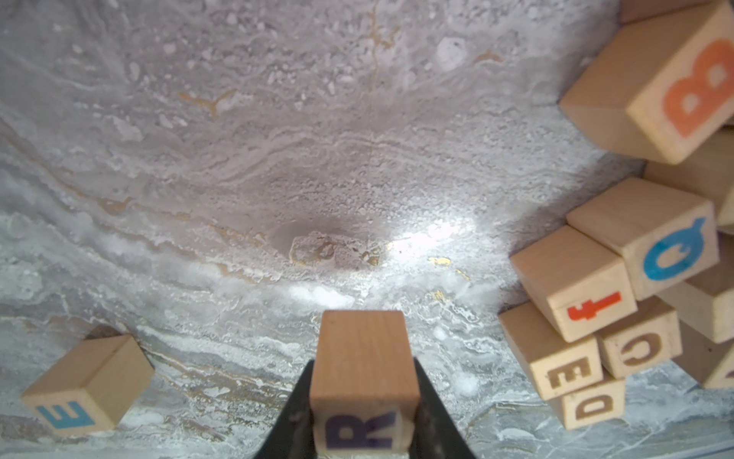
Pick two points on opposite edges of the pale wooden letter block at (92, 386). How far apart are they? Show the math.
Real span ≈ 4.1 cm
Endpoints: (65, 355), (120, 418)
Span in pixels = sqrt((120 - 65)^2 + (418 - 355)^2) = 84 px
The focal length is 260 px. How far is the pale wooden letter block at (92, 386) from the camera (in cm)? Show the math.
Depth = focal length * real span / span in pixels = 260 * 4.1 / 84 = 12.7 cm
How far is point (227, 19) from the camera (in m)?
0.087
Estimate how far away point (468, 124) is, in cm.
10.3
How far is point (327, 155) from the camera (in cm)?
10.6
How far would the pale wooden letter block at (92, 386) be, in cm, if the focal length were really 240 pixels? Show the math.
Depth = focal length * real span / span in pixels = 240 * 4.1 / 84 = 11.7 cm
